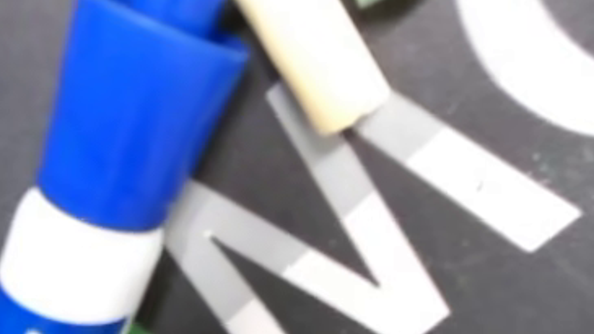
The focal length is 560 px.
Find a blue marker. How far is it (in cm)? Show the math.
Pixel: (72, 308)
Opposite edges: (0, 258), (139, 300)
Size in the image = sqrt((139 - 0)^2 + (300 - 258)^2) = 145 px
True size: about 1.6 cm
Depth = focal length * true size / size in the image = 560 * 1.6 / 145 = 6.2 cm
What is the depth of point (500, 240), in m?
0.074
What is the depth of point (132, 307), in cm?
6.9
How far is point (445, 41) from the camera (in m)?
0.067
